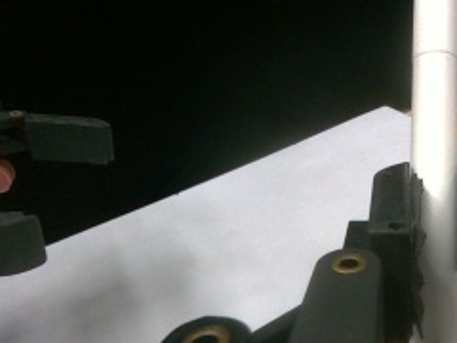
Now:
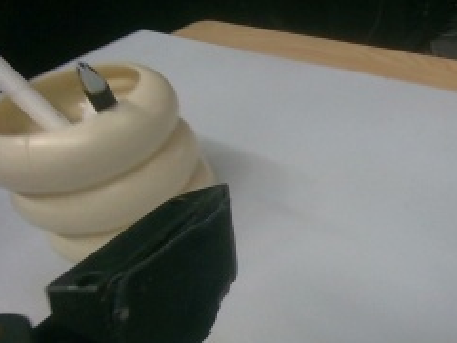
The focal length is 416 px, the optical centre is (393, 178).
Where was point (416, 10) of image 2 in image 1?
out of view
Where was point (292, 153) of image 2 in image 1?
out of view
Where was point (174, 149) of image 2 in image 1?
out of view
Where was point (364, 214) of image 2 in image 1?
out of view
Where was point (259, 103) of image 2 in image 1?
out of view
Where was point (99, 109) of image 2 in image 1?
out of view
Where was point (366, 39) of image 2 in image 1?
out of view
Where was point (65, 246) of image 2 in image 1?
out of view
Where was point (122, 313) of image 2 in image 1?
on the gripper
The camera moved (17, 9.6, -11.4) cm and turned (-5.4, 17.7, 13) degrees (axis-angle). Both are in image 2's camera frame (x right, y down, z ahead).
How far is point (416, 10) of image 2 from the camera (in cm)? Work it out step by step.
Match in image 1: out of view, so can't triangulate
Depth ≈ 173.8 cm
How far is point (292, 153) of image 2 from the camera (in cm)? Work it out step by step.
Match in image 1: out of view, so can't triangulate
Depth ≈ 33.5 cm
